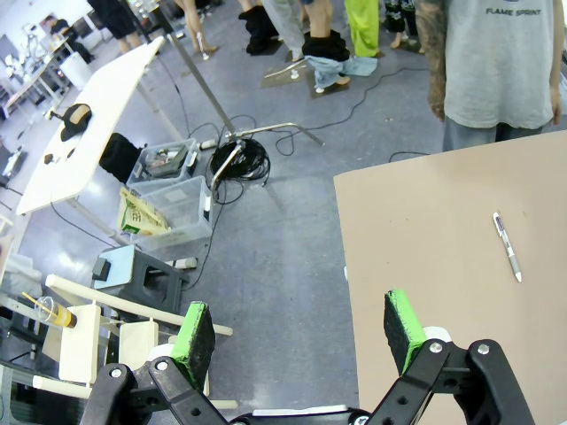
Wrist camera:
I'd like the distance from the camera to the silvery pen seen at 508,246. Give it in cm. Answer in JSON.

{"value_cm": 48}

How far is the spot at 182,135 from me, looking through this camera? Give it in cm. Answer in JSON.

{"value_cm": 255}

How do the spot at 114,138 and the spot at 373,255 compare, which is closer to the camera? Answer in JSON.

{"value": "spot at 373,255"}

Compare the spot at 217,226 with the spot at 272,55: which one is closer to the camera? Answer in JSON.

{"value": "spot at 217,226"}

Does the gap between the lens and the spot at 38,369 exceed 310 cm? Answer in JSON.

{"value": false}

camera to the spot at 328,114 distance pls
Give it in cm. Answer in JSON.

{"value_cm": 207}

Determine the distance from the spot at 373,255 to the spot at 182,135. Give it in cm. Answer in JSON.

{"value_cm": 234}

